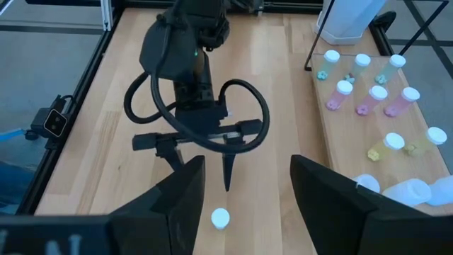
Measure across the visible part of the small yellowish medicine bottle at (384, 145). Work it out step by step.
Physical size ≈ 6.4 cm
Edge pixels: (367, 155), (401, 137)
Apparent size = √((401 − 367)² + (155 − 137)²) = 38 px
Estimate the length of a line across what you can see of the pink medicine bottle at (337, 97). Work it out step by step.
Physical size ≈ 6.4 cm
Edge pixels: (331, 110), (347, 81)
Apparent size = √((347 − 331)² + (110 − 81)²) = 33 px
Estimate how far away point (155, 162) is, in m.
0.44
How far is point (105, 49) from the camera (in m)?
0.60
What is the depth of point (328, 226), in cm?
7.3
